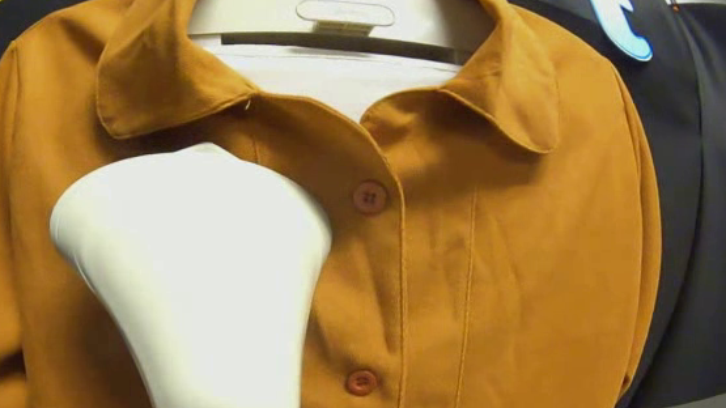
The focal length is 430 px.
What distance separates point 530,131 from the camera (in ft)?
0.621

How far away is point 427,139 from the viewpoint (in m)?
0.185

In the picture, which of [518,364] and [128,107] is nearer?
[128,107]

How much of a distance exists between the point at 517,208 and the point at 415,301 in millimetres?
73

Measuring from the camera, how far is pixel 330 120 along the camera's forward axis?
16.5 centimetres

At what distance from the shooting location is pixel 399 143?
18.4 centimetres

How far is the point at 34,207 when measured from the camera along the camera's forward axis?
0.533 ft

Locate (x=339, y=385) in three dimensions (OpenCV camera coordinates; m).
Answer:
(-0.008, 0.096, 0.184)

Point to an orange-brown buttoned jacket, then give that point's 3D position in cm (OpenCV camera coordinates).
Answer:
[470,306], at (5.4, 5.3, 19.8)

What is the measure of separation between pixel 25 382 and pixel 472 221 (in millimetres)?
258

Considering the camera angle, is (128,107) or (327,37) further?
(327,37)

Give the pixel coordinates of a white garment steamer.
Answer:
(215, 306)

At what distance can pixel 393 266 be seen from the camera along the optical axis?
18.6 centimetres

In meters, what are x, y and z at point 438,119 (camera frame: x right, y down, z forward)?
(0.035, -0.043, 0.187)

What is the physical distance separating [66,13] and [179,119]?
0.134 meters

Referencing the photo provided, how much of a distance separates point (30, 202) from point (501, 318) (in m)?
0.242

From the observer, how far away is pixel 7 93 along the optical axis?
0.170m

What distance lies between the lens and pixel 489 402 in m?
0.201
